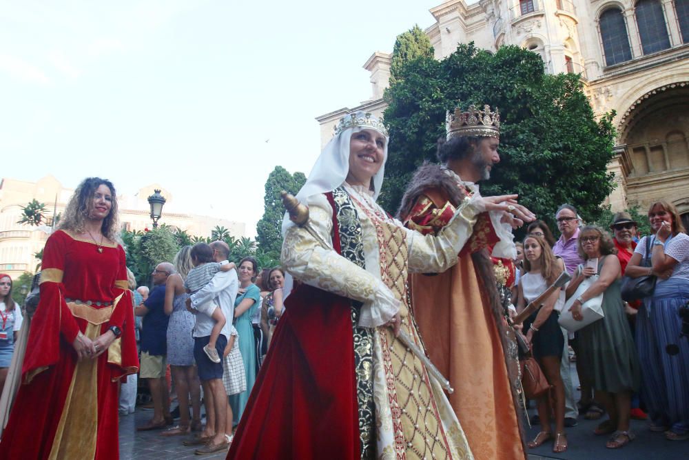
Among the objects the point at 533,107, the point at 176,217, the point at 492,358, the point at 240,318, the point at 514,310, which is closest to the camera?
the point at 492,358

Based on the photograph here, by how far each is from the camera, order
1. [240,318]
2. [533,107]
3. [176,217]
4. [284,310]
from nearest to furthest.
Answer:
[284,310] → [240,318] → [533,107] → [176,217]

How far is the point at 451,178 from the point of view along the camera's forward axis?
269 cm

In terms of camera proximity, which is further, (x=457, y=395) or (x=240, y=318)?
(x=240, y=318)

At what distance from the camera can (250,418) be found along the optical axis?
1820mm

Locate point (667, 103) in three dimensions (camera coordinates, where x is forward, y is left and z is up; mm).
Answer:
(24922, -17284, 6737)

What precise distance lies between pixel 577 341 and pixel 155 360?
4.79m

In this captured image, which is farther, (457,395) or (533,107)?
(533,107)

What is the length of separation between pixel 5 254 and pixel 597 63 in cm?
6393

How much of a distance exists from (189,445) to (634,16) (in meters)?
30.5

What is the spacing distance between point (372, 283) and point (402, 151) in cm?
1465

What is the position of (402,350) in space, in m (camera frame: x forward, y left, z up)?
(2.00, -0.25, -0.52)

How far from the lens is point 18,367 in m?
2.98

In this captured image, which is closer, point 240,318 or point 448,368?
point 448,368

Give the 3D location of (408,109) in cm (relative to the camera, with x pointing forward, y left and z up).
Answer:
(1628, -225, 421)

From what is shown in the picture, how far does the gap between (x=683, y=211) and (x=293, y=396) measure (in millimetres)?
28387

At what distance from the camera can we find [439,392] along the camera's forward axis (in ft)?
6.87

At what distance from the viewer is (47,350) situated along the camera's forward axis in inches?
108

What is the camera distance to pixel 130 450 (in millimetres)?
4637

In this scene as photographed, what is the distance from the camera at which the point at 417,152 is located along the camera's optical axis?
15.8 metres

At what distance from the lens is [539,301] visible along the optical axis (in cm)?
340

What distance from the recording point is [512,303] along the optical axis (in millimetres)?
5070

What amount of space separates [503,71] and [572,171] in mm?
4017
